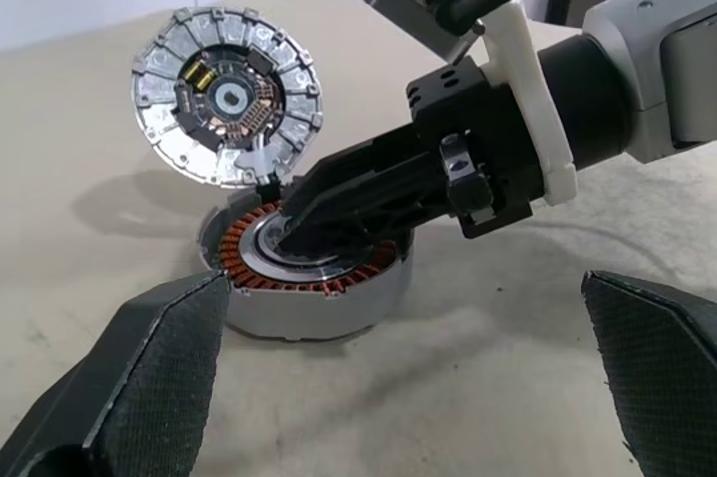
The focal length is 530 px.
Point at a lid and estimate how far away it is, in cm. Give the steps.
Pixel: (225, 87)
Edges: (156, 36), (297, 159)
Apparent size = sqrt((297 - 156)^2 + (159 - 36)^2) = 187 px
Physical size ≈ 8.5 cm
Depth = focal length * physical size / apparent size = 530 * 8.5 / 187 = 24.1 cm
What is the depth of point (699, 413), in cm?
6.9
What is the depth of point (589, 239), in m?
0.260
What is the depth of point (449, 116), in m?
0.172
